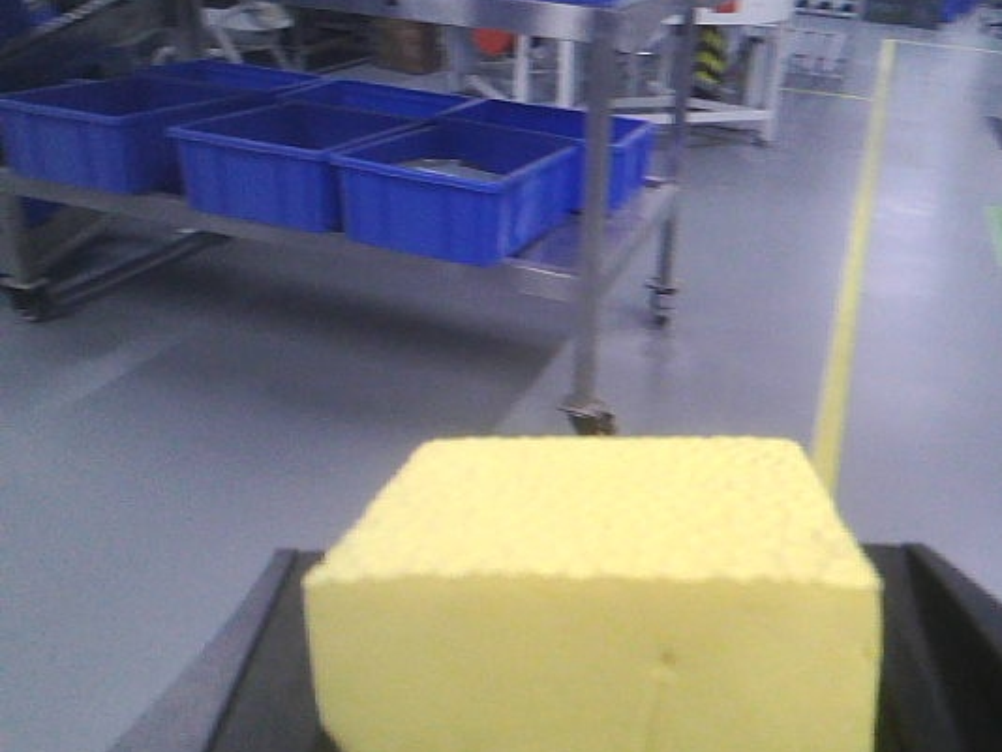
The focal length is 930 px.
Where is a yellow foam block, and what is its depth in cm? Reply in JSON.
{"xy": [576, 636], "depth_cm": 7.9}
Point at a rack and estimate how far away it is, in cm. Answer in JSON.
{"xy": [573, 265], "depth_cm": 181.4}
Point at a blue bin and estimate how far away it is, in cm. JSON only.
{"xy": [460, 218], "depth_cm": 169.4}
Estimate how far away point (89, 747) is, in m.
1.204
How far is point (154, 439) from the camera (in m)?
1.833
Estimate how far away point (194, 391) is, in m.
2.007
